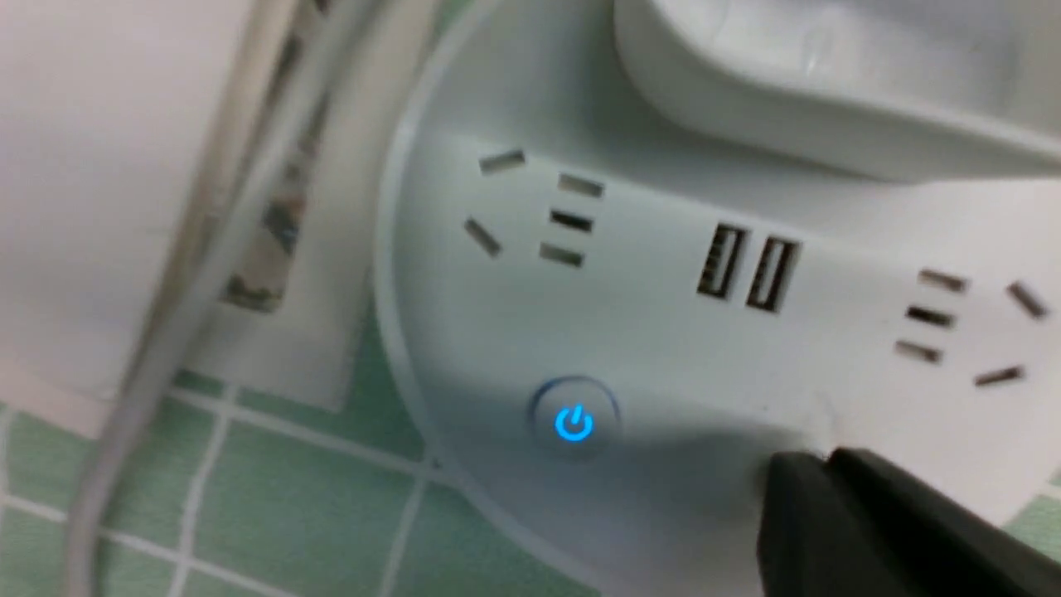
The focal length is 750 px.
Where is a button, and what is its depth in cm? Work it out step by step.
Pixel: (573, 407)
Endpoints: (531, 417), (618, 417)
Apparent size = 618 - 531 = 87 px
Real size ≈ 1.6 cm
Depth = focal length × real size / apparent size = 750 × 1.6 / 87 = 13.8 cm
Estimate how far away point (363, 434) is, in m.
0.171
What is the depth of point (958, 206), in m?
0.127
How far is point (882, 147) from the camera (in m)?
0.096
